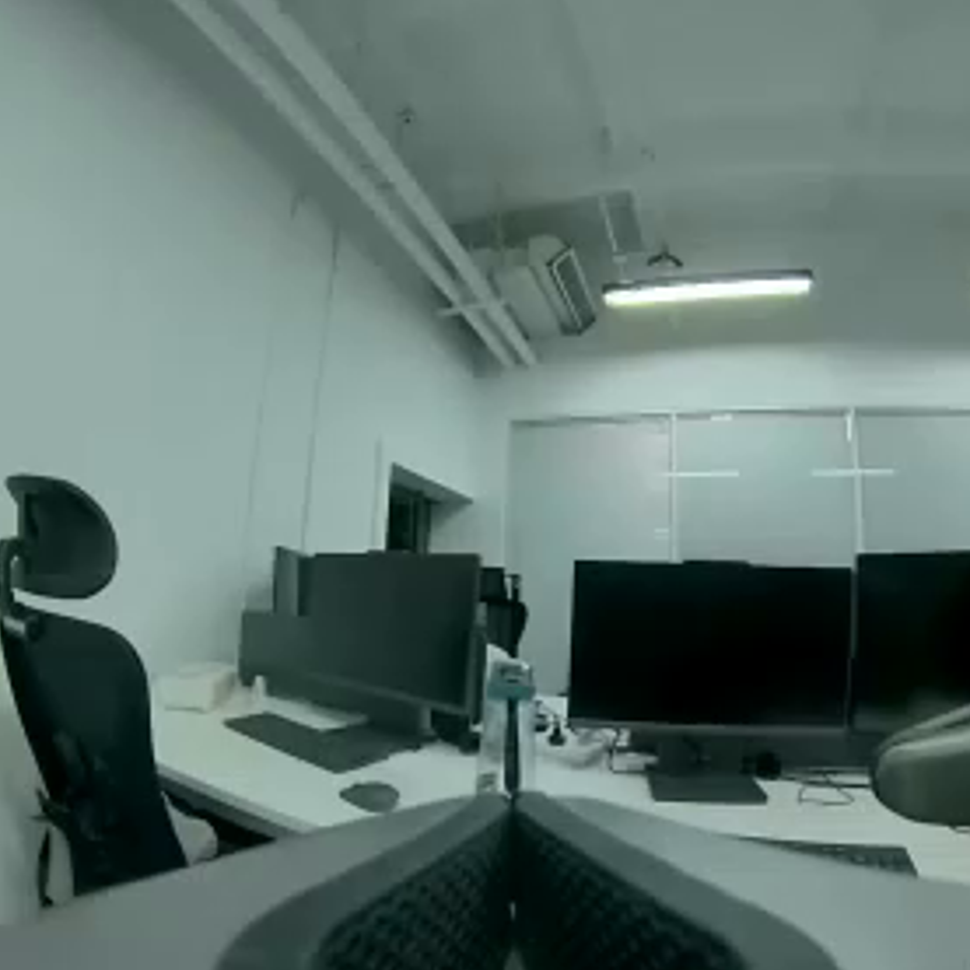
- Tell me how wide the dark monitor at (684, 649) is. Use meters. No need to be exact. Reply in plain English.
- The dark monitor at (684, 649) is approximately 0.32 meters in width.
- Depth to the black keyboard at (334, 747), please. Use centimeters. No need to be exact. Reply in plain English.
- The distance from the camera to the black keyboard at (334, 747) is 105 centimeters.
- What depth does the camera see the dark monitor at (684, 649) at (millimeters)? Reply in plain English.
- From where the picture was taken, the dark monitor at (684, 649) is about 966 millimeters away.
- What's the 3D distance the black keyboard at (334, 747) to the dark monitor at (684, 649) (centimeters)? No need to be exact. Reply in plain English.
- distance from the black keyboard at (334, 747) to the dark monitor at (684, 649) is roughly 75 centimeters
